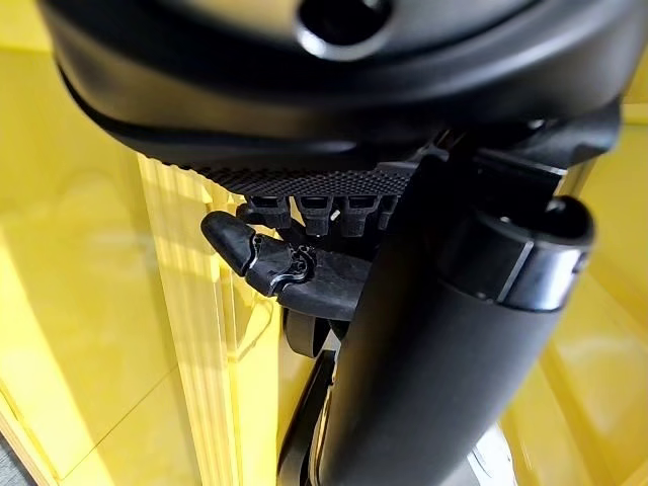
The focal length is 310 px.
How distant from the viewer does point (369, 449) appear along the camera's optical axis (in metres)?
0.085

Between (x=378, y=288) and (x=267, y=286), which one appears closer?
(x=378, y=288)

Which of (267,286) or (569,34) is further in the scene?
(267,286)

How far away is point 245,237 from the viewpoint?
0.154m

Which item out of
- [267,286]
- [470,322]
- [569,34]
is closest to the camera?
[569,34]

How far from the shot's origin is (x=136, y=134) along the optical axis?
66 millimetres

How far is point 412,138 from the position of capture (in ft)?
0.186

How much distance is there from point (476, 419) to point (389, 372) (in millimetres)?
24

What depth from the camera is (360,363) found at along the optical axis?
0.082 meters

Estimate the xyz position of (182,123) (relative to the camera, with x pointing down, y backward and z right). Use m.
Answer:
(-0.026, -0.060, -0.030)

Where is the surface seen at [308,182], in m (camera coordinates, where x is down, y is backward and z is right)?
(-0.023, -0.096, -0.009)

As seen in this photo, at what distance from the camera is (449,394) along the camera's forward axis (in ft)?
0.239

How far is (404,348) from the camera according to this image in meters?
0.071

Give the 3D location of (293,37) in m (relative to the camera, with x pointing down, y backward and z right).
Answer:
(-0.032, -0.046, -0.007)

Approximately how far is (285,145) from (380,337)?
0.160ft

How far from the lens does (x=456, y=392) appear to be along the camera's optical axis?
0.237 feet

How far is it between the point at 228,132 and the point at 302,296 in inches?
3.89

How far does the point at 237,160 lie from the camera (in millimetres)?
69

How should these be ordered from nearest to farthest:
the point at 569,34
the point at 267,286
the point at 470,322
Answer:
the point at 569,34 → the point at 470,322 → the point at 267,286

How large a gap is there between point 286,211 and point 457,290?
0.300 ft

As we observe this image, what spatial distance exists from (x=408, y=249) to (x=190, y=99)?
0.166ft

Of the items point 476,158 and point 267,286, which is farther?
point 267,286

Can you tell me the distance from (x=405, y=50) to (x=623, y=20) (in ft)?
0.096
